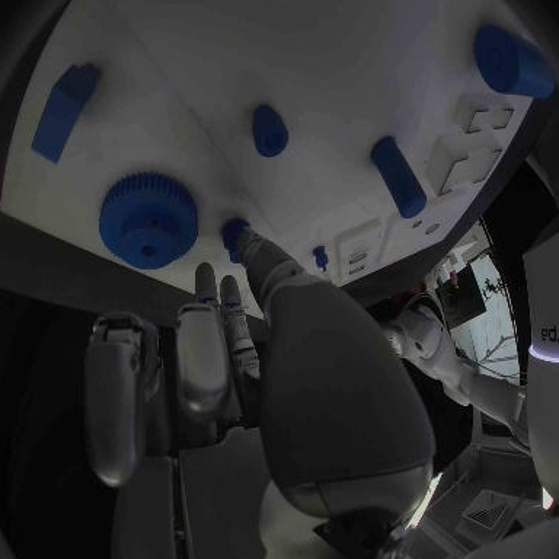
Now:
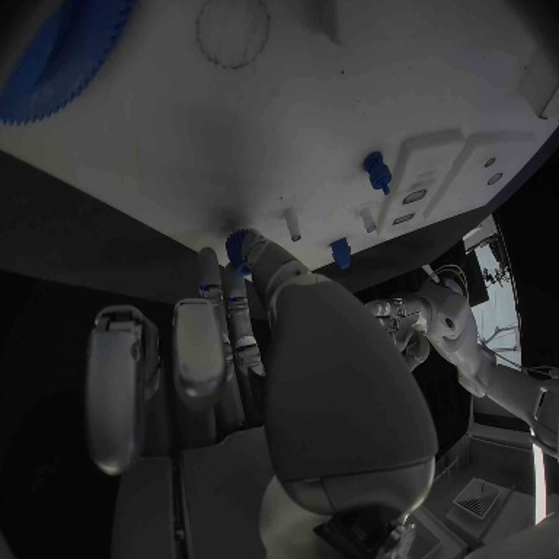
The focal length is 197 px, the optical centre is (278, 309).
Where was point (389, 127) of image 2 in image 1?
[321, 235]
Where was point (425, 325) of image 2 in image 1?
[400, 348]
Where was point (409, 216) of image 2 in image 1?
[361, 267]
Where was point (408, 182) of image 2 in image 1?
[347, 254]
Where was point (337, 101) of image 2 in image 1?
[285, 236]
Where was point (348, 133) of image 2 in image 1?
[297, 244]
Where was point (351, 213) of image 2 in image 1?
[314, 273]
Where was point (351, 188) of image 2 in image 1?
[309, 263]
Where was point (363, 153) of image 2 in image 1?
[309, 249]
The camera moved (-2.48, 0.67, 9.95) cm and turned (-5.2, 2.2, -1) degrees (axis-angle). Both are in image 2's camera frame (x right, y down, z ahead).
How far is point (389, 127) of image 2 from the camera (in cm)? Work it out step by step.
Same point in image 1: (321, 235)
Lens distortion: too large to triangulate
Estimated depth ≈ 8.1 cm
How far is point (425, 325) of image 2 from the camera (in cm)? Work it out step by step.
Same point in image 1: (400, 348)
Lens distortion: too large to triangulate
Estimated depth ≈ 31.2 cm
